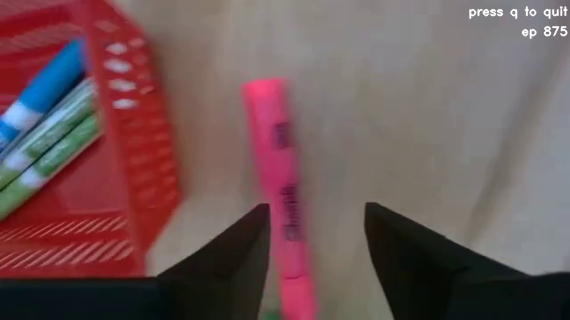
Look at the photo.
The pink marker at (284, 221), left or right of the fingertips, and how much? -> 1.2 centimeters to the left.
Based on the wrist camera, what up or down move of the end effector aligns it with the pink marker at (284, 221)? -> Nudge it 2.1 centimeters down.
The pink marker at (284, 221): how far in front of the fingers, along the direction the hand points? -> 2.7 centimeters more.
